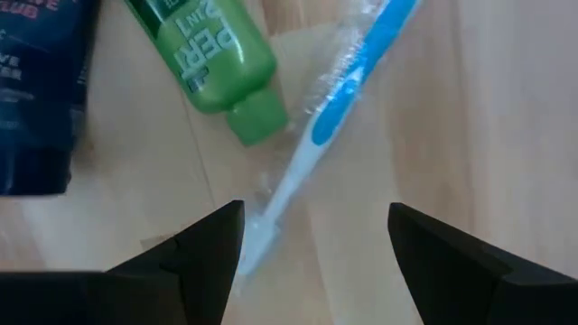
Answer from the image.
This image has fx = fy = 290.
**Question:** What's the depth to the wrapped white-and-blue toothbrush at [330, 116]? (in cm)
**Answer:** 12.0 cm

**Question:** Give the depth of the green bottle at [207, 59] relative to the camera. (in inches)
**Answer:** 4.1 in

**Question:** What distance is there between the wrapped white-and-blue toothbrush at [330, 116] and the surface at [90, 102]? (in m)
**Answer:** 0.108 m

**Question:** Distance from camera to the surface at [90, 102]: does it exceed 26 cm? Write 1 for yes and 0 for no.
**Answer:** 0

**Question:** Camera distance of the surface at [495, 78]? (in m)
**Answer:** 0.126 m

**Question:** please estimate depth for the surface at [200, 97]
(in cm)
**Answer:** 10.9 cm

